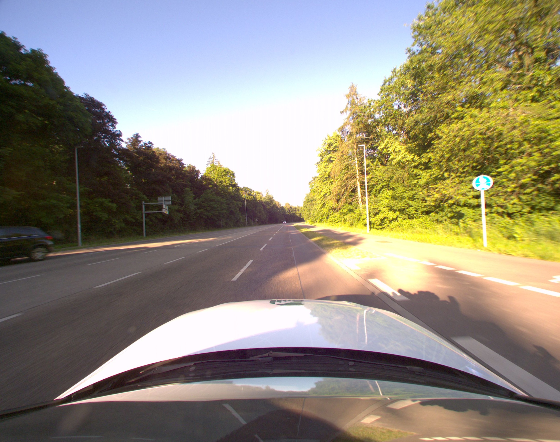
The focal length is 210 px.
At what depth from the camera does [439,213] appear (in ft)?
45.7

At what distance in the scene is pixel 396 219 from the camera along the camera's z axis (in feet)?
58.7

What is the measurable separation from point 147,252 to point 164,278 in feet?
22.0

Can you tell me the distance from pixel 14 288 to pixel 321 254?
9628 mm

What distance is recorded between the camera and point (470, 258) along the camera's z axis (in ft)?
23.0

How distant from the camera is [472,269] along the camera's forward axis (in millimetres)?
5635

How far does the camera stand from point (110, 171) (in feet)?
72.4

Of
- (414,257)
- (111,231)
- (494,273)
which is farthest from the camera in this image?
(111,231)

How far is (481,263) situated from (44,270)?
14.2 m

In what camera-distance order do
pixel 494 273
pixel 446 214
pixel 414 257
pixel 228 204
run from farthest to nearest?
pixel 228 204, pixel 446 214, pixel 414 257, pixel 494 273

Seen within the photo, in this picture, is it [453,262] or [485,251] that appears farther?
[485,251]

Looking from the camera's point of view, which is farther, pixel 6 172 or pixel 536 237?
pixel 6 172

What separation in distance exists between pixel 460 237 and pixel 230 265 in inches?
436

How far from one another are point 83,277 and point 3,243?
571cm

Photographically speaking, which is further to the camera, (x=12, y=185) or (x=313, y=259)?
(x=12, y=185)

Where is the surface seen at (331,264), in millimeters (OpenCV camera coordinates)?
(1710, 1561, 7462)

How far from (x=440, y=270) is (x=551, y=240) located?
244 inches

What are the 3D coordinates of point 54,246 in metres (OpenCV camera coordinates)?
(-11.19, 1.28, 10.20)

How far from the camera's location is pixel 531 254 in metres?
6.66

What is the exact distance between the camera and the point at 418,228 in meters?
14.2

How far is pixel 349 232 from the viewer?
74.5 ft

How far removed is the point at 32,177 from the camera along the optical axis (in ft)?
49.9

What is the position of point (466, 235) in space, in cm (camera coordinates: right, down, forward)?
(909, 77, 1042)
